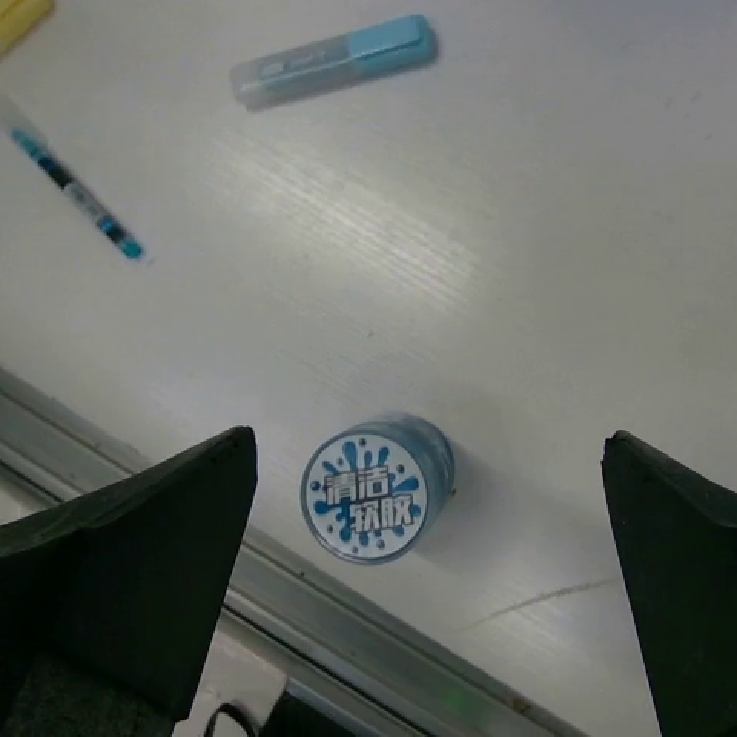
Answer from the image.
Jaw opening for the round blue-and-white patterned roll near <378, 482>?
(A) 21.4 cm
(B) 40.1 cm
(C) 6.1 cm
(D) 11.4 cm
Answer: (C)
Can you tell how far the round blue-and-white patterned roll near <378, 482> is from the camera?
(A) 27.8 cm
(B) 52.5 cm
Answer: (A)
